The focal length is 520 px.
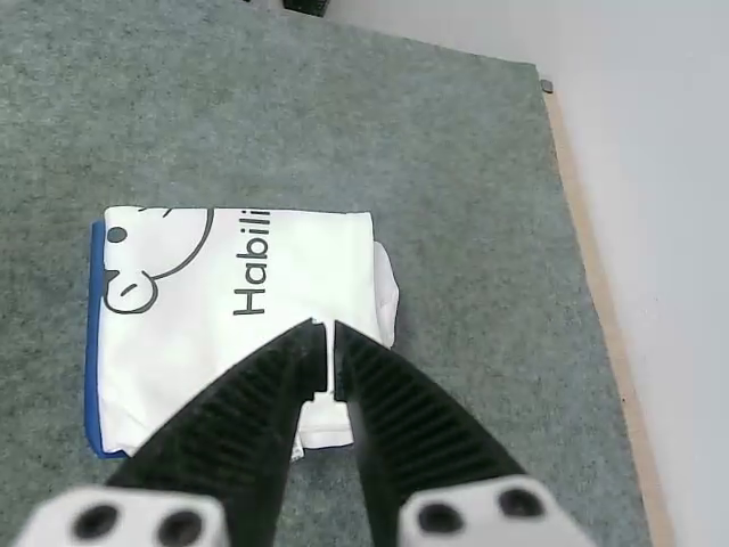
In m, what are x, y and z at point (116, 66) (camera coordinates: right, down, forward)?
(-0.170, -0.142, 0.365)

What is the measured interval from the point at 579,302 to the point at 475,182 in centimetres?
13.6

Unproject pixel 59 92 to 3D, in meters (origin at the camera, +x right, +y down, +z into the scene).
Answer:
(-0.198, -0.117, 0.345)

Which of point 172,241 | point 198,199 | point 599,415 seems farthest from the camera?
point 599,415

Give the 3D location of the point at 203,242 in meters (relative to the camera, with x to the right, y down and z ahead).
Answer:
(-0.092, -0.016, 0.307)

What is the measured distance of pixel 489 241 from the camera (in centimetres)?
43.3

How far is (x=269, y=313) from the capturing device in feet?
1.011

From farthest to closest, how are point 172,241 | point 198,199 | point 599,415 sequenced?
point 599,415 > point 198,199 > point 172,241

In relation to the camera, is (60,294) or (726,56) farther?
(726,56)

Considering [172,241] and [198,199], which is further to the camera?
[198,199]

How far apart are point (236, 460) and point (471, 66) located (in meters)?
0.479

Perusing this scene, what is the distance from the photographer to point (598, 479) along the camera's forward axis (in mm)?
398

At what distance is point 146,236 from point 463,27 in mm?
528

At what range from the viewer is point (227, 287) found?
305 millimetres

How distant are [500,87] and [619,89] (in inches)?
4.04

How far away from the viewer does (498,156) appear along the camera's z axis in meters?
0.468

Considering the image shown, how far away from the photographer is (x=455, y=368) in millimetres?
384

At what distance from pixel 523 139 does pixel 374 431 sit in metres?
0.444

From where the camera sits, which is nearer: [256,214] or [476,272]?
[256,214]

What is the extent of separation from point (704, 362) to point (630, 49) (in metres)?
0.270

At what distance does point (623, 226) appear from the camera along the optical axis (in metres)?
0.454

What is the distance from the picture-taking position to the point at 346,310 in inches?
12.67

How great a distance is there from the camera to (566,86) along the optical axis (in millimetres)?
513
